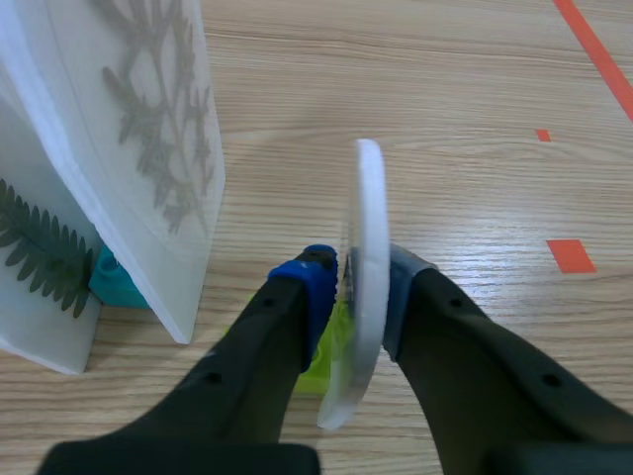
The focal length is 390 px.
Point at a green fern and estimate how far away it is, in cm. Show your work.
Pixel: (51, 252)
Endpoints: (18, 277), (57, 222)
Apparent span = sqrt((57 - 18)^2 + (277 - 222)^2) = 67 px
True span ≈ 2.1 cm
Distance = focal length * true span / apparent span = 390 * 2.1 / 67 = 12.2 cm
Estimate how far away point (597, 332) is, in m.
0.178
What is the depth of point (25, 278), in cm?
11.0
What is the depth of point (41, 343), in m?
0.120
